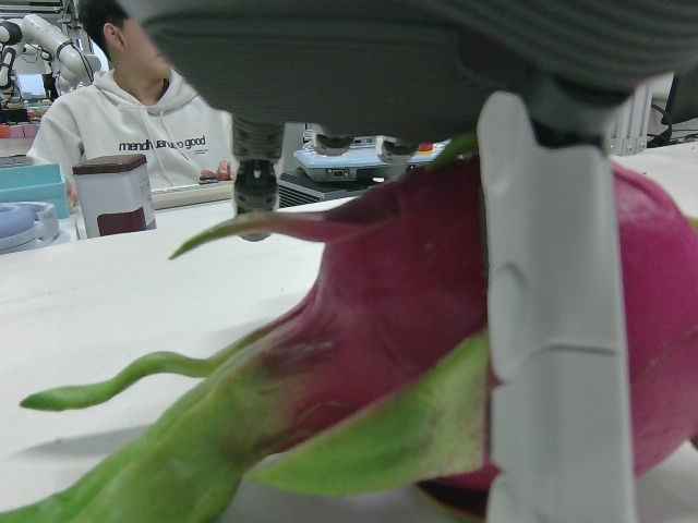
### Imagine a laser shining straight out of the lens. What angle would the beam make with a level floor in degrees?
20

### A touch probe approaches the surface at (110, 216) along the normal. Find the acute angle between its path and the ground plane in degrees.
10

